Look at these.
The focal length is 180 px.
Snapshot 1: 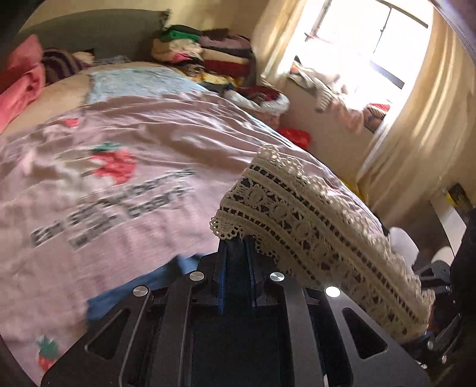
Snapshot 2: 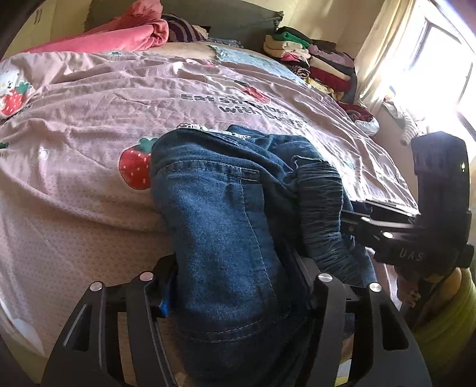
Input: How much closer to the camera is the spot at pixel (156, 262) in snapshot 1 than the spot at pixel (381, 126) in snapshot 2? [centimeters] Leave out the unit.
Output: 109.7
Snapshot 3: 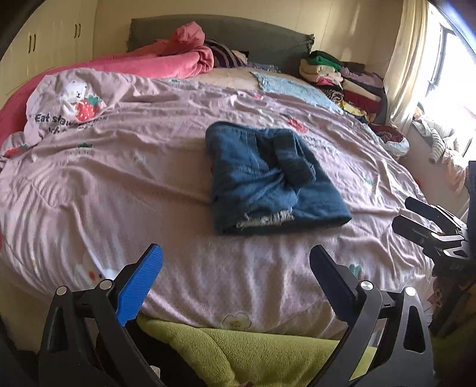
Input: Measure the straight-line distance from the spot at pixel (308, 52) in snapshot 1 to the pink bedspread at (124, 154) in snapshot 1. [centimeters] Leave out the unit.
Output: 222.8
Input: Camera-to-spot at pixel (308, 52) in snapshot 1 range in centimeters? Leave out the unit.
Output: 147.8
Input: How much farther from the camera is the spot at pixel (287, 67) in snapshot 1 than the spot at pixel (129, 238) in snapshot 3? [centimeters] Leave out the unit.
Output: 126.1
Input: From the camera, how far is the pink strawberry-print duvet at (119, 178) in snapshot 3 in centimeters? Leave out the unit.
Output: 21.3
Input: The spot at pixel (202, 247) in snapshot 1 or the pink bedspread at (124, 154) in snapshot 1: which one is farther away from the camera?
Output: pink bedspread at (124, 154) in snapshot 1
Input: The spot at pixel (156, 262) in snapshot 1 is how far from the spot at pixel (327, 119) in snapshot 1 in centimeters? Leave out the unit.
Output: 164.3
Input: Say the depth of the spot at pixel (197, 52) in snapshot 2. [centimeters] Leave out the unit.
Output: 66.5
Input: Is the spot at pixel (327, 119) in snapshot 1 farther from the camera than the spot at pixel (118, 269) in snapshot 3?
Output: yep
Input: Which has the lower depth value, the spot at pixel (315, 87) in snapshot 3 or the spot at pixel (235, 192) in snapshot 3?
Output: spot at pixel (235, 192) in snapshot 3
